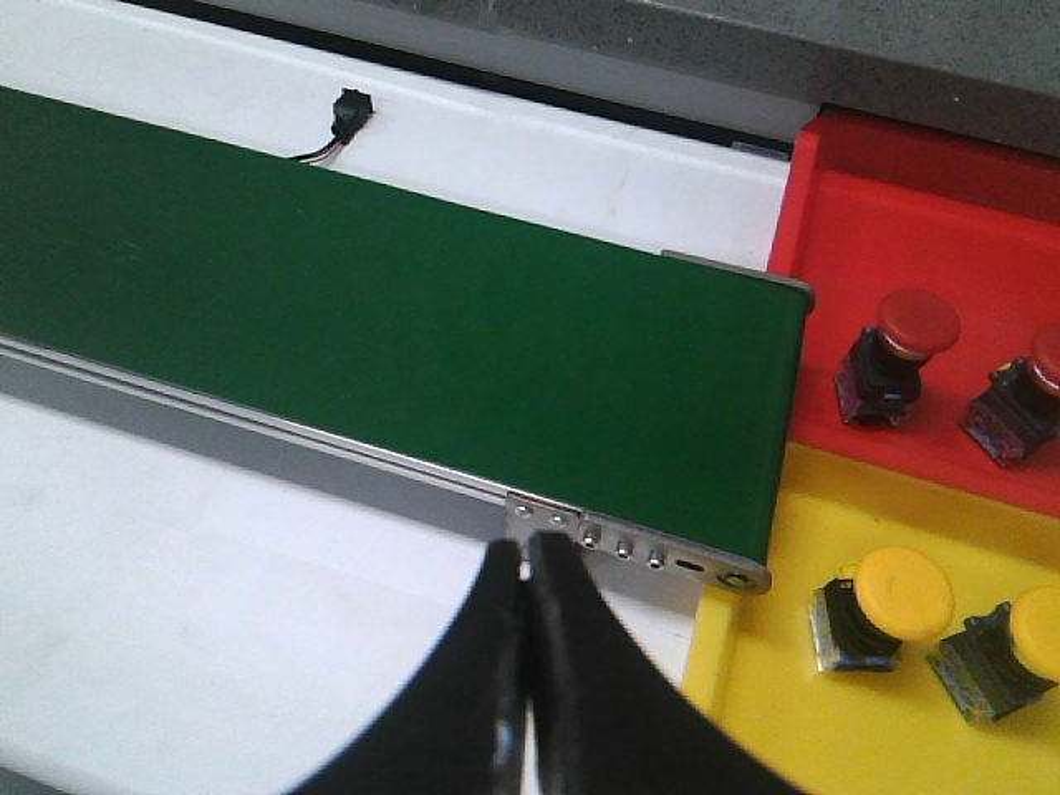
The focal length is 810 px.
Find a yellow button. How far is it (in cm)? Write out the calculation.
Position in the image: (903, 592)
Edge pixels: (855, 593), (951, 593)
Size in the image = 951 - 855 = 96 px
Actual size: about 3.7 cm
Distance from the camera = focal length * actual size / size in the image = 810 * 3.7 / 96 = 31.2 cm
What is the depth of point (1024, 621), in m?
0.310
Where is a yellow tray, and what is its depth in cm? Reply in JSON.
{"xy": [840, 732], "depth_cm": 35.5}
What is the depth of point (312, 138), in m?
0.562
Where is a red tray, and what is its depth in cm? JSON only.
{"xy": [891, 206], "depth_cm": 52.7}
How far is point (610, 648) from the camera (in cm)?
8.2
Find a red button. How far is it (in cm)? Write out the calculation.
Position in the image: (918, 318)
Edge pixels: (880, 322), (959, 322)
Size in the image = 959 - 880 = 79 px
Actual size: about 3.5 cm
Distance from the camera = focal length * actual size / size in the image = 810 * 3.5 / 79 = 35.9 cm
